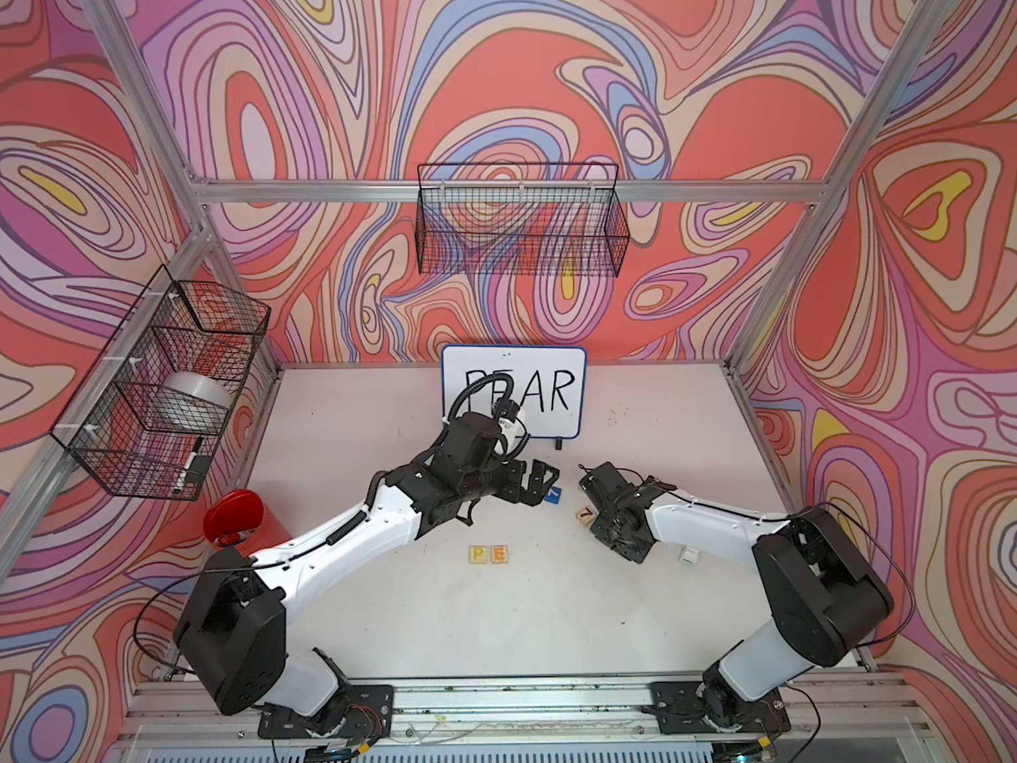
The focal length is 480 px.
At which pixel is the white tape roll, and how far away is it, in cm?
(189, 399), 70.6 cm
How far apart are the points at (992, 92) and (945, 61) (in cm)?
11.0
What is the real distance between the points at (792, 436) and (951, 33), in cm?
69.2
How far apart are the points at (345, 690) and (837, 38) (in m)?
1.21
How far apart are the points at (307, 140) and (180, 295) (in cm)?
35.4
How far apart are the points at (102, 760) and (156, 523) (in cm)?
33.9
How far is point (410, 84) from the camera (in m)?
0.81
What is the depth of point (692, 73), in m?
0.79
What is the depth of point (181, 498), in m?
0.70
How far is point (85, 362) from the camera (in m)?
0.66
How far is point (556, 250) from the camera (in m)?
1.03
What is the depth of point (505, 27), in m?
0.75
